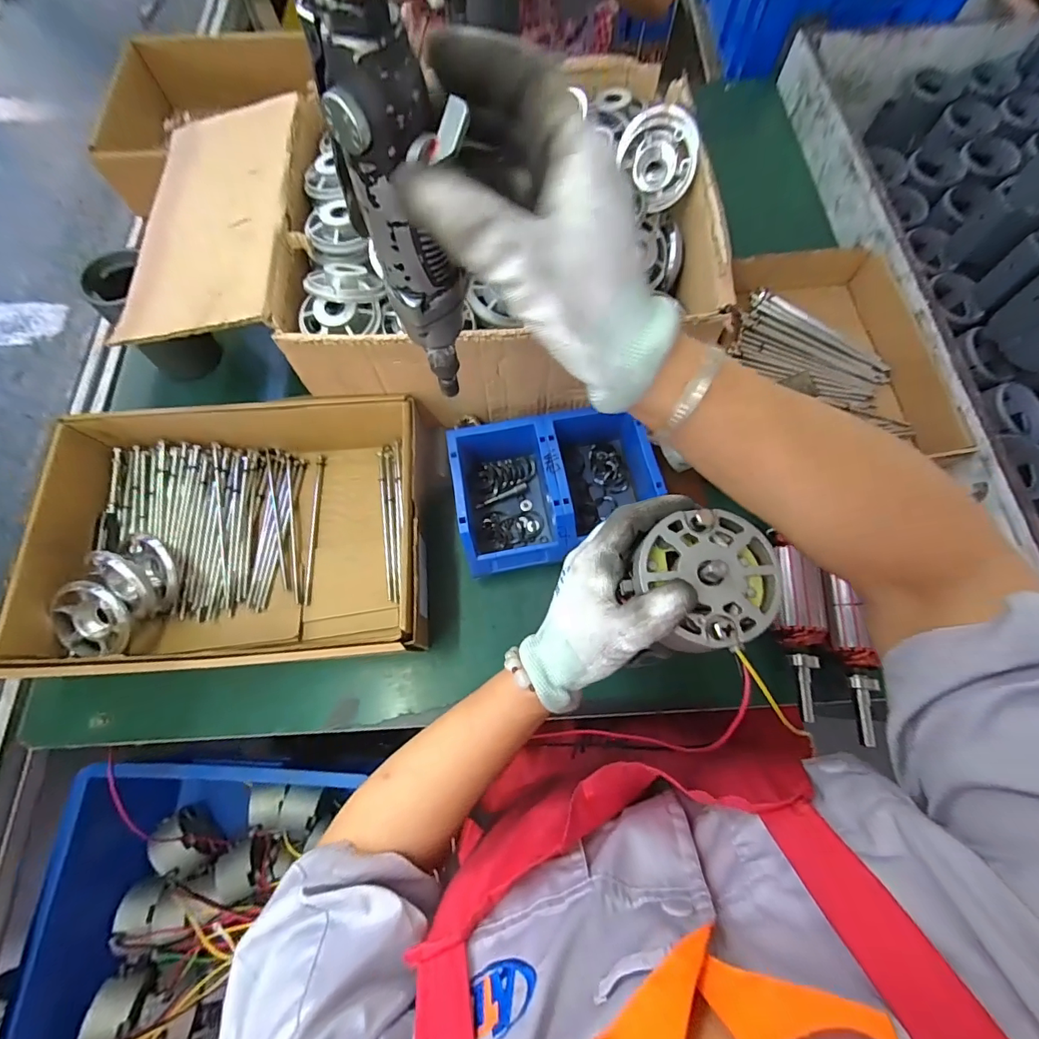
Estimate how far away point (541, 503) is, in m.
0.487
